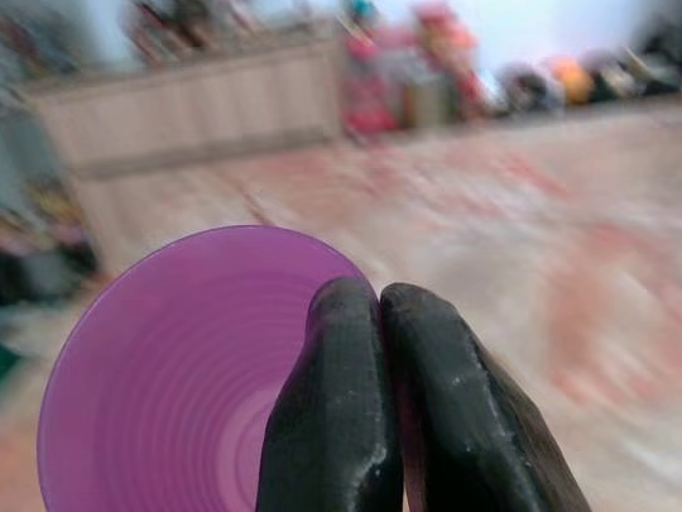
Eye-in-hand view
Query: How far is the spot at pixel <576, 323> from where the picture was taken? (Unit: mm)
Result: 376 mm
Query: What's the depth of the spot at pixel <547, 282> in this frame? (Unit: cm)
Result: 42.5 cm
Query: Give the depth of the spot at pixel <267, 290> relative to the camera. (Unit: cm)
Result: 13.6 cm
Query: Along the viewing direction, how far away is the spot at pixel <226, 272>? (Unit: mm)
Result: 133 mm
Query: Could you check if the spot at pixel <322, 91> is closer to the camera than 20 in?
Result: no
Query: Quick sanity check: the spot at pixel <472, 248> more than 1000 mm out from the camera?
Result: no
